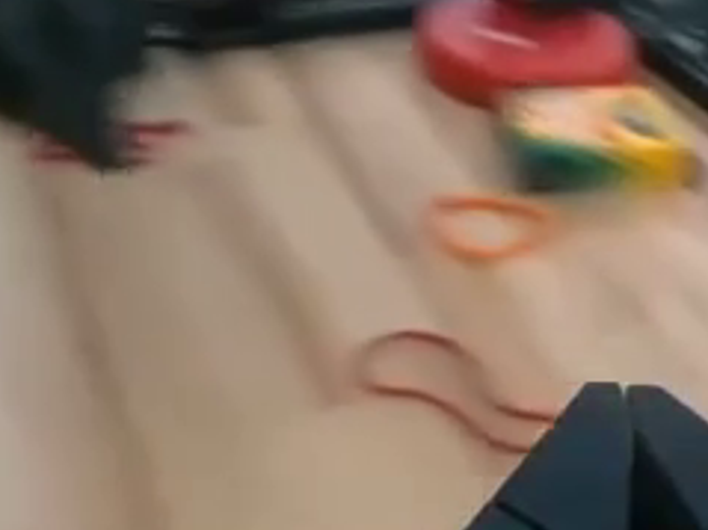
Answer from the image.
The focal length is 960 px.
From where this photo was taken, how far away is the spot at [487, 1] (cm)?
65.9 centimeters
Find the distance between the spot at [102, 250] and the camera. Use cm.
48.8 centimeters
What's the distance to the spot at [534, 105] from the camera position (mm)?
545 millimeters
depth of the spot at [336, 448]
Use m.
0.382 meters
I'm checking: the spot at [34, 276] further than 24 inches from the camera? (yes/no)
No
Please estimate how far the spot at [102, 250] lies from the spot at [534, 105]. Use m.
0.243 meters
